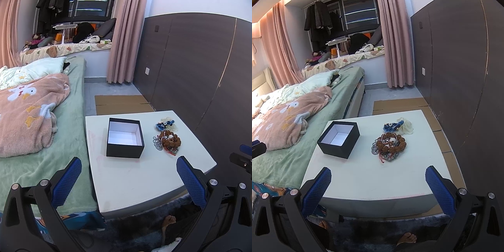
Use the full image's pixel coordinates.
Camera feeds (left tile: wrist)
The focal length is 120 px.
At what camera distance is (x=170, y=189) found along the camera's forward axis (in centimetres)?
28.7

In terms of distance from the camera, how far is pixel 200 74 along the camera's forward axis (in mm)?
721

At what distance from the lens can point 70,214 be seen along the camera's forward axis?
0.20 meters

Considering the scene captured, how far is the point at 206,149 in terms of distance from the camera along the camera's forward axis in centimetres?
74.3

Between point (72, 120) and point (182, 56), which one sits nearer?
point (72, 120)

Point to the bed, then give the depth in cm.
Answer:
[31, 166], 26.2 cm

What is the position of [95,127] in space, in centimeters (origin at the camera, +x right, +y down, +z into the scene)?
(-11.3, 0.6, 43.3)

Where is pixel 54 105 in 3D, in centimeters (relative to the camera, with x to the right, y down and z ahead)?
(-30.9, -8.8, 44.6)

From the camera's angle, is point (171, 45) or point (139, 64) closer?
point (171, 45)

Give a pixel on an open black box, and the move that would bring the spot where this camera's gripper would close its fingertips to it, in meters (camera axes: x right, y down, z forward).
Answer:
(125,138), offset (-0.004, 0.012, 0.283)

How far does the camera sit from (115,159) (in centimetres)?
34.5

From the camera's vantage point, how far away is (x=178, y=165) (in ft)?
0.34

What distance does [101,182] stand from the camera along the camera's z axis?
0.926 ft

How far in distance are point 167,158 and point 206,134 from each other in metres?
0.59

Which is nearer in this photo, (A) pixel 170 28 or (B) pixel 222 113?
(B) pixel 222 113

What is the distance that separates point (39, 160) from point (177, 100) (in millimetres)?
1109

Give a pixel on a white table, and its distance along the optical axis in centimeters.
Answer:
[143,180], 30.5 centimeters

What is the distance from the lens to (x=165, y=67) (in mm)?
1114

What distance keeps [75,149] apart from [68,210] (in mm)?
194

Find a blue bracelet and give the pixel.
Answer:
(164, 124)

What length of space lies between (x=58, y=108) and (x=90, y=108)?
80.5 centimetres
